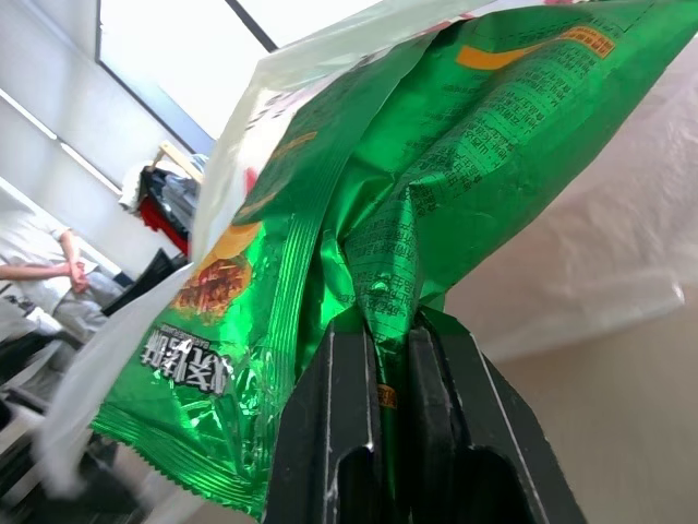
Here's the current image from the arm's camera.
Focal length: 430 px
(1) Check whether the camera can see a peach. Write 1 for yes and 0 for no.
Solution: 0
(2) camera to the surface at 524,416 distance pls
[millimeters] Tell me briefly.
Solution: From where the picture was taken, the surface at 524,416 is about 65 millimetres away.
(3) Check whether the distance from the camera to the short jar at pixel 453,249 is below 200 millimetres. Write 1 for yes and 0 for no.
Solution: I don't see the short jar anywhere in the frame.
